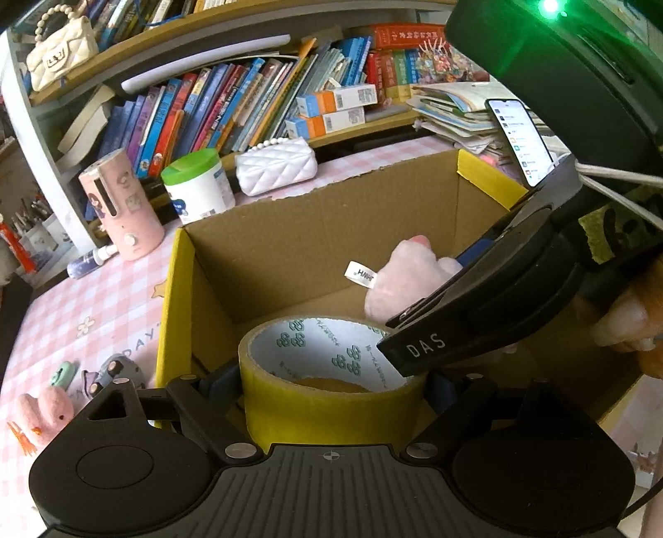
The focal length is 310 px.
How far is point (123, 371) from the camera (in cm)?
22.2
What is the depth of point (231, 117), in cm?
48.7
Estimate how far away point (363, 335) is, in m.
0.152
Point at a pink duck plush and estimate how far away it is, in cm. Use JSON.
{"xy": [413, 273], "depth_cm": 18.3}
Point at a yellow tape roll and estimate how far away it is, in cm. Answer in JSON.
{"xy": [281, 351], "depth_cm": 15.2}
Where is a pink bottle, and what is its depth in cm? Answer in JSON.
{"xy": [116, 195], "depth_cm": 33.7}
